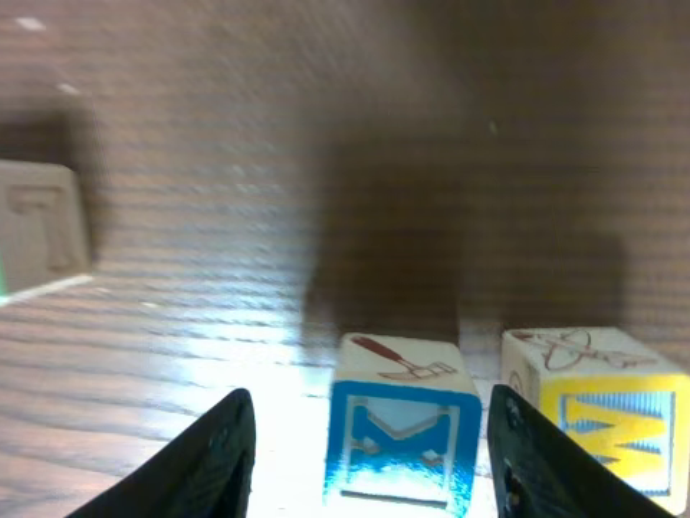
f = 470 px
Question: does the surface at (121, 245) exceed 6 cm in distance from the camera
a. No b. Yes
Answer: b.

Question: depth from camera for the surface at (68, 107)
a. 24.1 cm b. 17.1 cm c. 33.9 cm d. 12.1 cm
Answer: d.

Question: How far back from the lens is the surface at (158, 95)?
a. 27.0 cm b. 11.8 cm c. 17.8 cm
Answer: b.

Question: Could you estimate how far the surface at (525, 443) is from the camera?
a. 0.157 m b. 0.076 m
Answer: b.

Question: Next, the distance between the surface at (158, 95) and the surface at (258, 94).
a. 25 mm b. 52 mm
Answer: a.

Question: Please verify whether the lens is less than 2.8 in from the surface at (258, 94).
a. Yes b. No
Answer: b.

